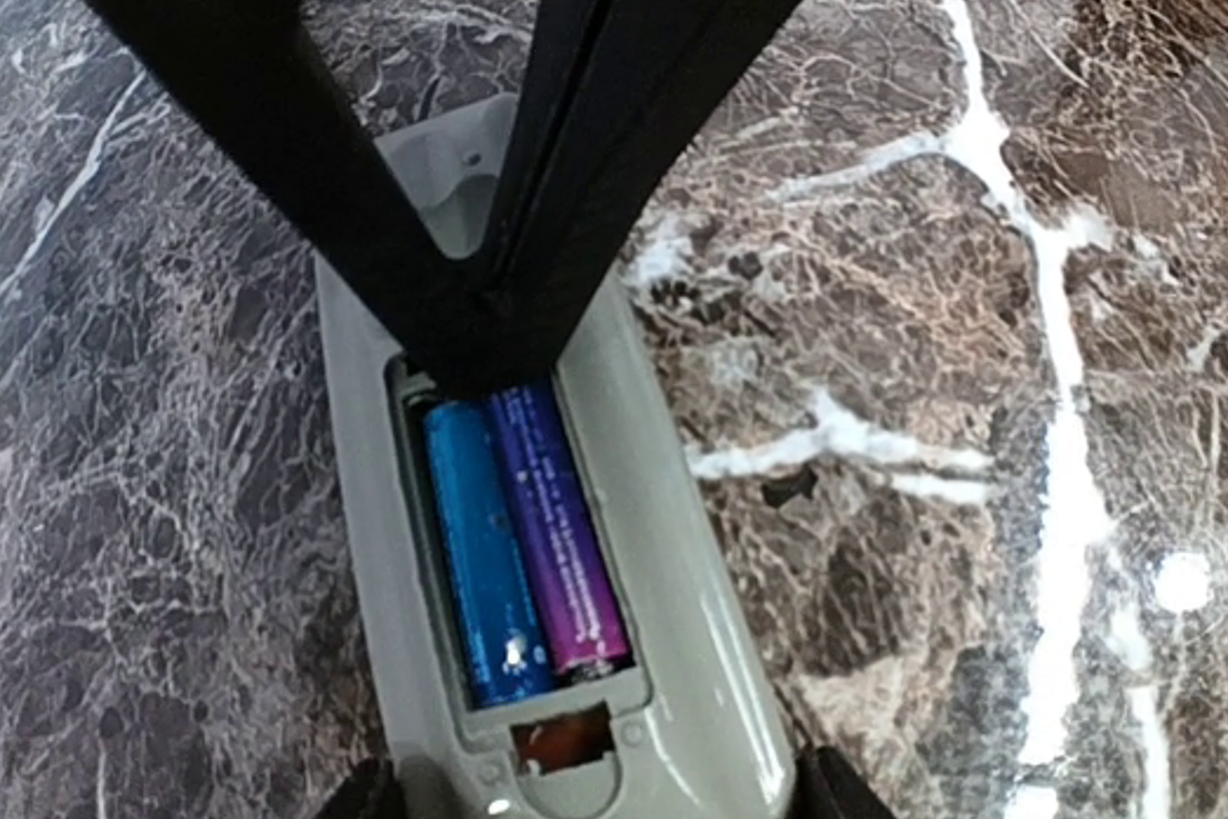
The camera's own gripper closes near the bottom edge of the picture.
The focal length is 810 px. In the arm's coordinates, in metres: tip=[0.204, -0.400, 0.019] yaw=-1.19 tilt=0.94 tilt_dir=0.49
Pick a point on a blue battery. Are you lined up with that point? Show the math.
Blue battery: pixel (504, 655)
Going straight down, the gripper lands at: (601, 793)
Error right in the image ≈ -0.010 m
Error up in the image ≈ 0.017 m
Image right, in the arm's axes = (cos(yaw), sin(yaw)) = (cos(-1.19), sin(-1.19)) = (0.372, -0.928)
Image up, in the arm's axes = (-sin(yaw), cos(yaw)) = (0.928, 0.372)
Move = error right × image right + error up × image up = -0.010 × (0.372, -0.928) + 0.017 × (0.928, 0.372) = (0.012, 0.016) m
Goal = tip + move = (0.204, -0.400) + (0.012, 0.016) = (0.216, -0.384) m
Distance to move = √(0.012² + 0.016²) = 0.02000 m
Lined up (within 0.02 m)? 0.02000 ≥ 0.02, so no
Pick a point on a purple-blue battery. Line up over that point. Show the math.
Purple-blue battery: pixel (546, 502)
Going straight down, the gripper lands at: (601, 793)
Error right in the image ≈ -0.005 m
Error up in the image ≈ 0.036 m
Image right, in the arm's axes = (cos(yaw), sin(yaw)) = (cos(-1.19), sin(-1.19)) = (0.372, -0.928)
Image up, in the arm's axes = (-sin(yaw), cos(yaw)) = (0.928, 0.372)
Move = error right × image right + error up × image up = -0.005 × (0.372, -0.928) + 0.036 × (0.928, 0.372) = (0.032, 0.018) m
Goal = tip + move = (0.204, -0.400) + (0.032, 0.018) = (0.236, -0.382) m
Distance to move = √(0.032² + 0.018²) = 0.037 m
Lined up already (within 0.02 m)? 0.037 ≥ 0.02, so no
